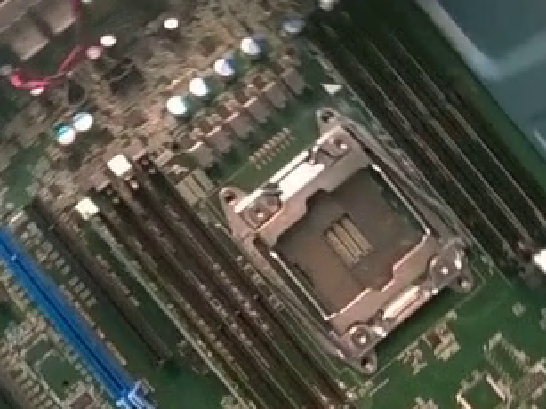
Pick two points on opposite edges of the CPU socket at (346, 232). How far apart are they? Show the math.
Real size ≈ 8.5 cm
Endpoints: (288, 164), (415, 312)
Size in the image = √((415 − 288)² + (312 − 164)²) = 195 px
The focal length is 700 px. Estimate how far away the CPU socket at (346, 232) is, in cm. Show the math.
Depth = focal length × real size ÷ size in the image = 700 × 8.5 ÷ 195 = 30.5 cm
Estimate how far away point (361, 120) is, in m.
0.31
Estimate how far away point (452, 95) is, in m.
0.31
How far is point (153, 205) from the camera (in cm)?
30.5
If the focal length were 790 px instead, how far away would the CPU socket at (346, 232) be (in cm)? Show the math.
Depth = focal length × real size ÷ size in the image = 790 × 8.5 ÷ 195 = 34.4 cm
